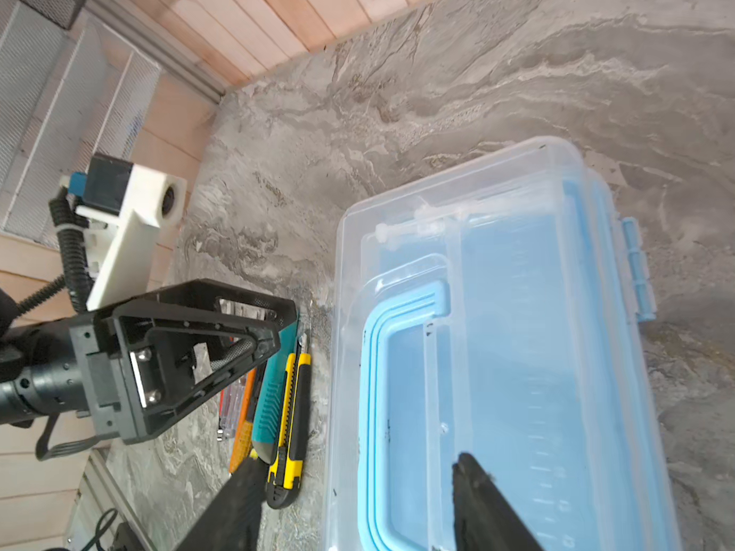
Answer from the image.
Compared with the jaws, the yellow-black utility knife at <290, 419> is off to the left.
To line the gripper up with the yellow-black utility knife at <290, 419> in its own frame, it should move 60mm to the left and 209mm down.
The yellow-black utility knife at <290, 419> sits 373mm from the camera.
